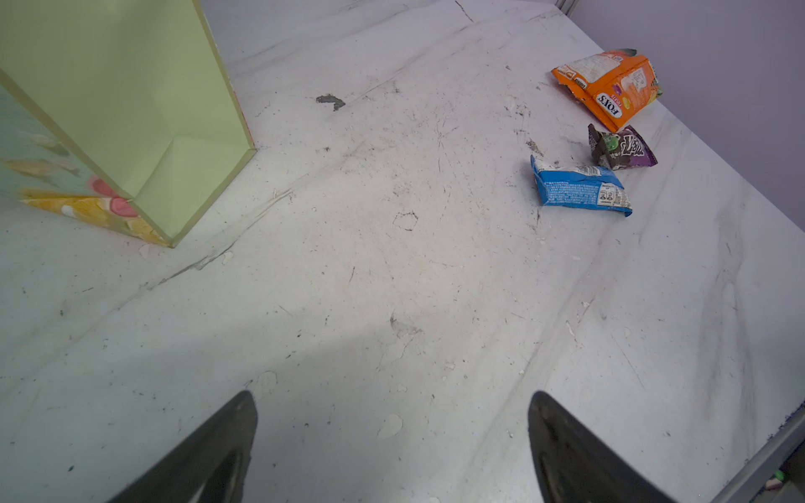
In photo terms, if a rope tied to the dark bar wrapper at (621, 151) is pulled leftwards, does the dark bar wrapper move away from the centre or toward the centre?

toward the centre

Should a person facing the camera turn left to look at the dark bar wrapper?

yes

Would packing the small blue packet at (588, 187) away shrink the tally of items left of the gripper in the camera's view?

no

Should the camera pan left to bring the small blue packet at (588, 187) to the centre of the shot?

no

